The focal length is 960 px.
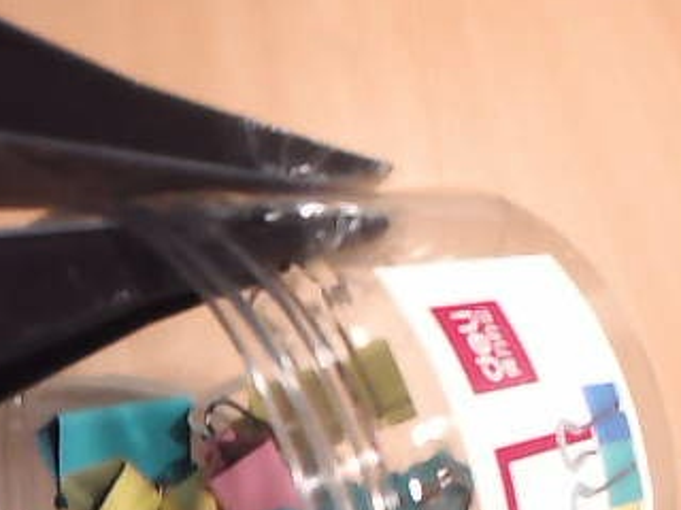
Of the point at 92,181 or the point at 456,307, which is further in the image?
the point at 456,307

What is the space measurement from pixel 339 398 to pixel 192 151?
0.142 ft

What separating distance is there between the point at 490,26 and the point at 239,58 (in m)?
0.156

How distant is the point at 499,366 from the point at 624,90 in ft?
1.345

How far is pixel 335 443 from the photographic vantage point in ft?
0.477

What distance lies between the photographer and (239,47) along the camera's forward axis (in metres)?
0.458

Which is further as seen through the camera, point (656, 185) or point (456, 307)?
point (656, 185)

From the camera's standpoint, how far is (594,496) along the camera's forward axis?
16.3 cm

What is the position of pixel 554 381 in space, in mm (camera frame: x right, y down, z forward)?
(37, 22, 165)

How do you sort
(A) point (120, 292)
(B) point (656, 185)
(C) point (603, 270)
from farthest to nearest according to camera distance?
(B) point (656, 185) > (C) point (603, 270) > (A) point (120, 292)

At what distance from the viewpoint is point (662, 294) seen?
437 millimetres

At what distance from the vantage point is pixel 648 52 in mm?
567

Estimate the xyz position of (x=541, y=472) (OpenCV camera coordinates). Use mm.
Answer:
(33, 36, 158)

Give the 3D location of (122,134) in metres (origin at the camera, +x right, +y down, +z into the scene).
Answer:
(-0.031, -0.017, 0.143)

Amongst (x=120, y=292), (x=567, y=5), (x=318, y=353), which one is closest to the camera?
(x=120, y=292)

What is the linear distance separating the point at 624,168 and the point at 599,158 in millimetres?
15

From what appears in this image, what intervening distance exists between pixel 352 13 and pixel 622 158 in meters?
0.159

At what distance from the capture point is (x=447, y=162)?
452mm

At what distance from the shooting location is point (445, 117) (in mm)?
472

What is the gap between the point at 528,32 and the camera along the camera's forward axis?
540 millimetres

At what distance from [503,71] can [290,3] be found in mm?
116

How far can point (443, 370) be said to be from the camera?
15.6 centimetres

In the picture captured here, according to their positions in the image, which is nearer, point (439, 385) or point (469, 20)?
point (439, 385)
